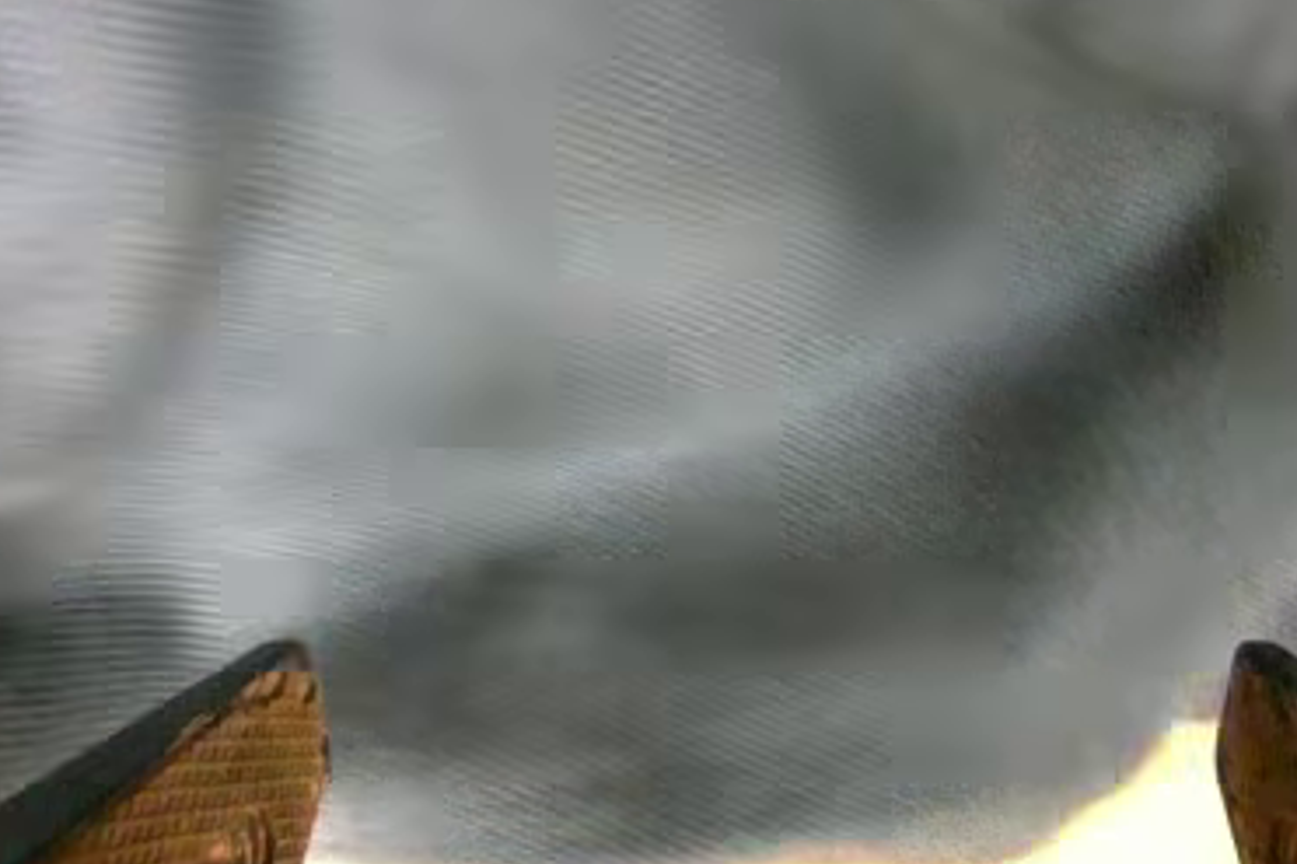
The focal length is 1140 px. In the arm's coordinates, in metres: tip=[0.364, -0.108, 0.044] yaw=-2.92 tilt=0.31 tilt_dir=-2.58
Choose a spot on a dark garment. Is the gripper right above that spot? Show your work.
Dark garment: pixel (606, 264)
Spot straight below the gripper: (649, 413)
Gap right in the image ≈ -0.005 m
Gap up in the image ≈ 0.021 m
Image right, in the arm's axes = (cos(yaw), sin(yaw)) = (cos(-2.92), sin(-2.92)) = (-0.976, -0.220)
Image up, in the arm's axes = (-sin(yaw), cos(yaw)) = (0.220, -0.976)
Move = gap right * image right + gap up * image up = -0.005 * (-0.976, -0.220) + 0.021 * (0.220, -0.976) = (0.009, -0.019) m
Goal = tip + move = (0.364, -0.108) + (0.009, -0.019) = (0.373, -0.127) m
Length of the move = sqrt(0.009^2 + (-0.019)^2) = 0.021 m
Lined up (within 0.02 m)? 0.021 >= 0.02, so no
